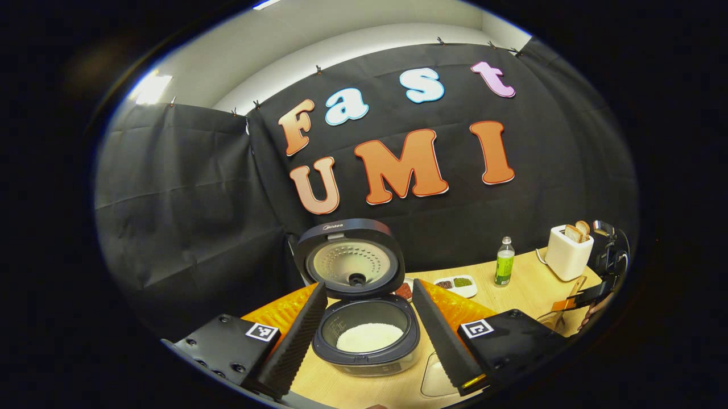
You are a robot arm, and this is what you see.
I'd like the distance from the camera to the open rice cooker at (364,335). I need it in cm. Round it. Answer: 36 centimetres.
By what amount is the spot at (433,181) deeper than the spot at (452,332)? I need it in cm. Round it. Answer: 64 centimetres.
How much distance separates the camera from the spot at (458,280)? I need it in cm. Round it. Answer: 59 centimetres.
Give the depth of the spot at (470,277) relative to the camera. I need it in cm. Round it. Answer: 58 centimetres.
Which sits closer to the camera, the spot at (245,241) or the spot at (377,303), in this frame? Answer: The spot at (377,303).
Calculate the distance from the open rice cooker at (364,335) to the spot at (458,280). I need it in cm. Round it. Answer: 44 centimetres.
